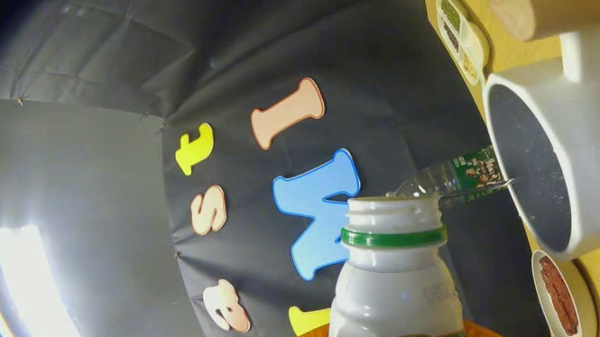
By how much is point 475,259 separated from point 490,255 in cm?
3.8

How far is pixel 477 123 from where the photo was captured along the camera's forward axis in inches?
26.75

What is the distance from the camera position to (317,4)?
1017 millimetres

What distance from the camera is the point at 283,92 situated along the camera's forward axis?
3.599 feet

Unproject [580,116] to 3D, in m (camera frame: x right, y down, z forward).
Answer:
(0.062, -0.018, 0.045)

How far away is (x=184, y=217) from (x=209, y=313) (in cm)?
49.4

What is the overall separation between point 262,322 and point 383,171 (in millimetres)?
737

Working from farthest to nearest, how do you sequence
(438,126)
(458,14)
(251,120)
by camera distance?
(251,120)
(438,126)
(458,14)

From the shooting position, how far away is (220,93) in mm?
1292

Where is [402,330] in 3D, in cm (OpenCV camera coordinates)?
(3.0, 6.1, 7.9)

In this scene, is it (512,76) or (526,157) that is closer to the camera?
(512,76)

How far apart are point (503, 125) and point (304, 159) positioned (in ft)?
2.860

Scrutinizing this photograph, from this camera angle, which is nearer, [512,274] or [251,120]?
[512,274]

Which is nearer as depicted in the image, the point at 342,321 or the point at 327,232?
the point at 342,321

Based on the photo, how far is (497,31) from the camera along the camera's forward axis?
247mm

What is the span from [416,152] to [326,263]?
17.88 inches

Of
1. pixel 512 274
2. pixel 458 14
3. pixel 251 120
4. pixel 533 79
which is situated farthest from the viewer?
pixel 251 120

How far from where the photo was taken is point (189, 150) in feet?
4.490

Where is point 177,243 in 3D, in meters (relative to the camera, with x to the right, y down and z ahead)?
(-0.627, 0.378, 1.323)

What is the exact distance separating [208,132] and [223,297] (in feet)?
2.591

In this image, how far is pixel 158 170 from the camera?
1.618 m

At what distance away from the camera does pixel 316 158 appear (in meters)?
0.947

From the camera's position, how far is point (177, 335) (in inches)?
50.59
